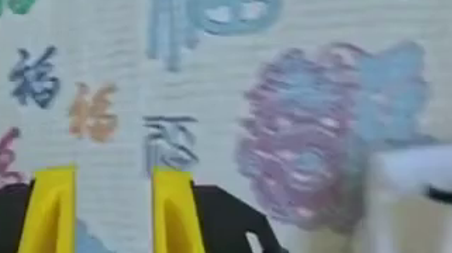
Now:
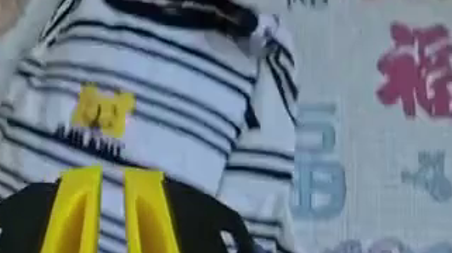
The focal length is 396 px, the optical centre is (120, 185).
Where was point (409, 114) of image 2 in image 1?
out of view
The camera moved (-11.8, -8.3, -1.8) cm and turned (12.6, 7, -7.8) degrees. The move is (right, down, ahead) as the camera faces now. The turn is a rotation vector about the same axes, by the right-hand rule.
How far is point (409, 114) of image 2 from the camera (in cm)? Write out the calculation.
In image 1: out of view, so can't triangulate
Depth by eye ≈ 36.5 cm
